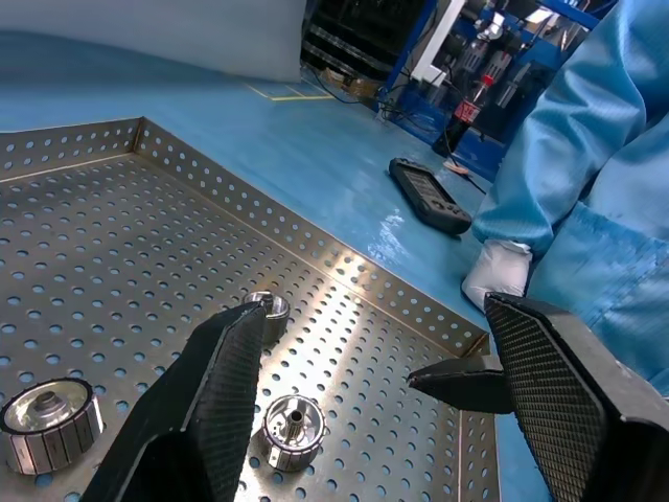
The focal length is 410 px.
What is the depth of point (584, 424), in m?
0.066
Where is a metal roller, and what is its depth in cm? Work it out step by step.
Position in the image: (52, 423)
Endpoints: (36, 384), (64, 467)
Size in pixels = √((64 - 36)² + (467 - 384)²) = 88 px
Physical size ≈ 3.7 cm
Distance from the camera = focal length × physical size / size in pixels = 410 × 3.7 / 88 = 17.2 cm
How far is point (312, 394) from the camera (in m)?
0.274
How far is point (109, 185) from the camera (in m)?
0.346
